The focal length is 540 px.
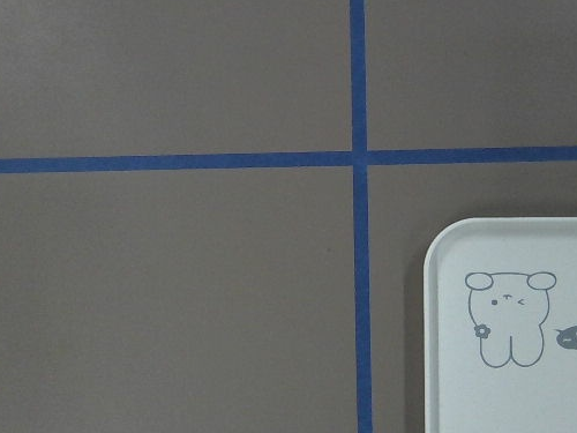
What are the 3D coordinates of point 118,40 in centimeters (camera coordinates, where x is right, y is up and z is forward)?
(-11.7, 12.0, 38.2)

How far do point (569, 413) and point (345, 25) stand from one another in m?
0.300

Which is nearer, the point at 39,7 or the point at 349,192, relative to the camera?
the point at 349,192

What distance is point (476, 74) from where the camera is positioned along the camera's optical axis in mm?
362

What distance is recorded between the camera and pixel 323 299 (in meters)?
0.359

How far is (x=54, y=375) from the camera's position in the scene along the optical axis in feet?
1.209

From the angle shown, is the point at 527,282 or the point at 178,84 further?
the point at 178,84

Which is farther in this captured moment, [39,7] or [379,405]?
[39,7]

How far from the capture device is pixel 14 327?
373 millimetres

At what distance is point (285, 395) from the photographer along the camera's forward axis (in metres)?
0.356

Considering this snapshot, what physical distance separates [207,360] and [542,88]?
0.292m

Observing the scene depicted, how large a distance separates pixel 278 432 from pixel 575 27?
0.339 metres

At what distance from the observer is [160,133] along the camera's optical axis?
1.231ft

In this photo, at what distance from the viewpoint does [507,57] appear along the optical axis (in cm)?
36.2

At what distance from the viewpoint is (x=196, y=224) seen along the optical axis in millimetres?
369

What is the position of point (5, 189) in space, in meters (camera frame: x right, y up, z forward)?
(-0.194, 0.018, 0.380)

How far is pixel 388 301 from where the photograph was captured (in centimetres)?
35.5

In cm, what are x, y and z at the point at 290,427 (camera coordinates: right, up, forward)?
(0.1, -14.2, 35.4)

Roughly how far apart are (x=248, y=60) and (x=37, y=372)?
25.7 cm

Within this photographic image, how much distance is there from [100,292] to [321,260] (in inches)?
5.96

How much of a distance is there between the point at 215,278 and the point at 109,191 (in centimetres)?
9.4
